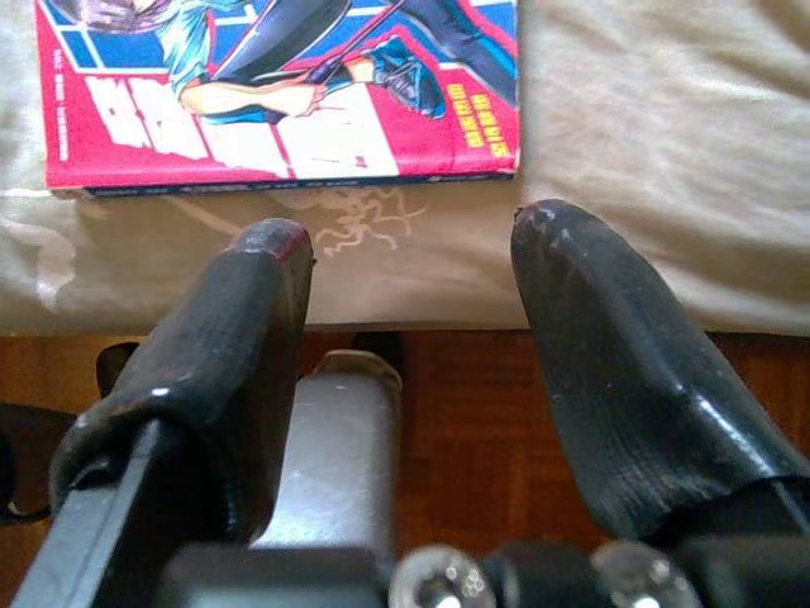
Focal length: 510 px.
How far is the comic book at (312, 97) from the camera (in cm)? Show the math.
Physical size ≈ 19.4 cm
Opposite edges: (43, 97), (517, 97)
Size in pixels = 517 − 43 = 474 px
Depth = focal length × physical size ÷ size in pixels = 510 × 19.4 ÷ 474 = 20.9 cm
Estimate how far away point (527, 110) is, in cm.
20.9
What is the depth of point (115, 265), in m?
0.240
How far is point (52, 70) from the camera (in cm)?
20.9
